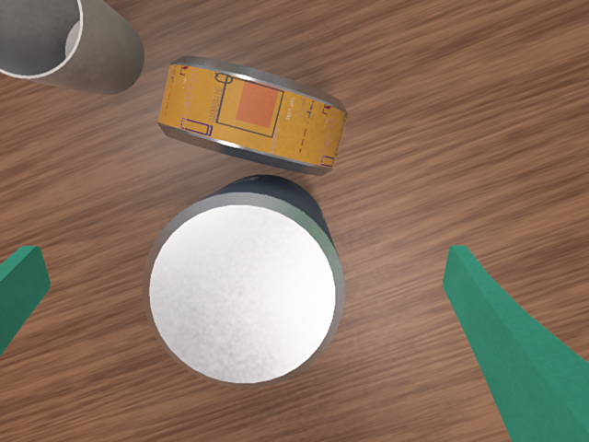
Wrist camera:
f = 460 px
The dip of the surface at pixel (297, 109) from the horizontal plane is 29°.
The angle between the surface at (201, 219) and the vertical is 89°.
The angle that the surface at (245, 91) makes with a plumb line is 89°.
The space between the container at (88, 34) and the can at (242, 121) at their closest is 1 in.
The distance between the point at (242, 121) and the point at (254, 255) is 2 in.
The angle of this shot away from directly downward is 9°.
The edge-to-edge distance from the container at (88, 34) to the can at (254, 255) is 3 in.
